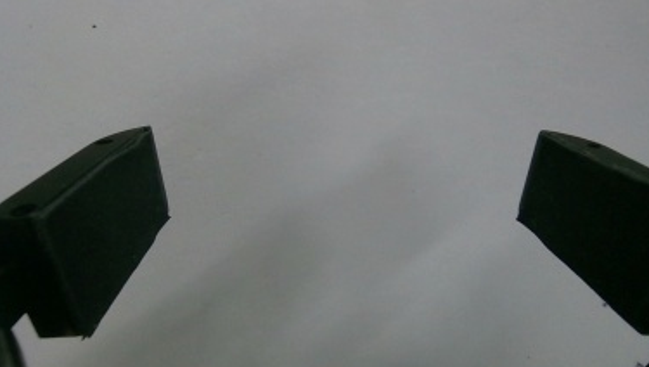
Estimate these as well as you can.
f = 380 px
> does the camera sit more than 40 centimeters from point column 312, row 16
No
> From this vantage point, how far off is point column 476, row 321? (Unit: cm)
Roughly 14.0 centimeters.
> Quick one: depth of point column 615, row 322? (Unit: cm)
14.5 centimeters.
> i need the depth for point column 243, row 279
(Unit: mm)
It's about 138 millimeters away.
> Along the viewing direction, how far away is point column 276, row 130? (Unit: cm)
16.3 centimeters from the camera.
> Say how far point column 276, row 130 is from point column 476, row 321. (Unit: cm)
Approximately 11.0 centimeters.
